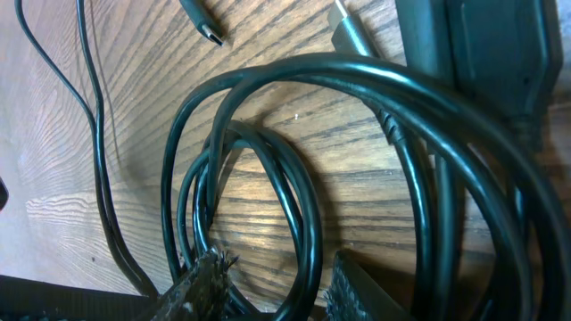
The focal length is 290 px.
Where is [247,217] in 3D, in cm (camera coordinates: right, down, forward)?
(-1.6, 2.6, 13.0)

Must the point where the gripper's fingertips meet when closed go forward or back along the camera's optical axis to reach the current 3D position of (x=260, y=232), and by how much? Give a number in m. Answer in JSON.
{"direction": "forward", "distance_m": 0.031}

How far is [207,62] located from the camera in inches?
5.28

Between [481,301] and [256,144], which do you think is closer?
[481,301]

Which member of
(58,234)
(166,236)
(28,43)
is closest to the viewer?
(166,236)

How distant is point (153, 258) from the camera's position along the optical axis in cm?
20.9

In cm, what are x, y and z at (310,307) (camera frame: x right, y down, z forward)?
(1.0, 5.0, 9.8)

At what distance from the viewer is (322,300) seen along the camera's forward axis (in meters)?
0.107

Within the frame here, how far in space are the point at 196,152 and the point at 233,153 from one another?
30mm

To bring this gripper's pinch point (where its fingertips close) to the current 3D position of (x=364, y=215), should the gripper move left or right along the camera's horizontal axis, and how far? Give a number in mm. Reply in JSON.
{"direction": "right", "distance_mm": 26}

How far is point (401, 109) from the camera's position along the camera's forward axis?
0.064 meters

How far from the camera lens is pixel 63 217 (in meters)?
0.401

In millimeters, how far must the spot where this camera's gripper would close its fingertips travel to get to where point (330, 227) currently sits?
21

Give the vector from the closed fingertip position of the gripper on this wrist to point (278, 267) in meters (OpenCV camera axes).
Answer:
(-0.002, 0.010, 0.026)

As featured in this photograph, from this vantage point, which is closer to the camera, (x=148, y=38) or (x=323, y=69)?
(x=323, y=69)

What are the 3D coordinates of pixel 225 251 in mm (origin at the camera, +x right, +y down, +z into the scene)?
(-29, 46, 145)

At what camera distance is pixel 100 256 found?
0.303m

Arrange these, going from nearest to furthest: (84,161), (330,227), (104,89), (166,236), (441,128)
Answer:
(441,128) → (330,227) → (166,236) → (104,89) → (84,161)

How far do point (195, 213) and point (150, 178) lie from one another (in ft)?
0.238

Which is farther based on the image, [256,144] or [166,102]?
[166,102]

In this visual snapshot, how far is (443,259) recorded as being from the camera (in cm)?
7.3

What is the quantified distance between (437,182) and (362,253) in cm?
3.5

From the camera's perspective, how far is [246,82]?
8.6cm

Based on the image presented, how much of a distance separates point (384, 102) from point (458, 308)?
0.059 m

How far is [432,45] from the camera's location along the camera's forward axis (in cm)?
6.3

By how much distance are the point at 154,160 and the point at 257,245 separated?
9.8 centimetres

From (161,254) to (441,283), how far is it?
7.05 inches
